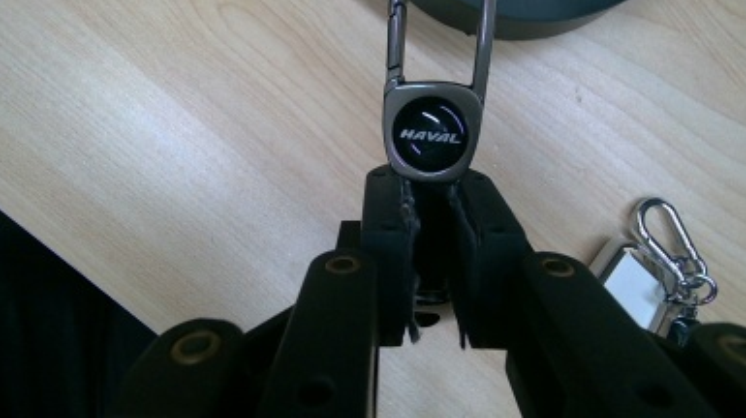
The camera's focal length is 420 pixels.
Suppose the silver keychain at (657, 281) gets towed away from the round black badge. Which side of the silver keychain is at the front, left or right? Right.
Suppose the photo fades out column by column, beginning on the left. Is the silver keychain gone before the middle of the picture? No.
Towing the silver keychain and the round black badge away from the lens together, is the round black badge the trailing one? Yes.
Of the statements the round black badge is nearer or the silver keychain is nearer, regarding closeness to the lens, which one is an error? The silver keychain is nearer.
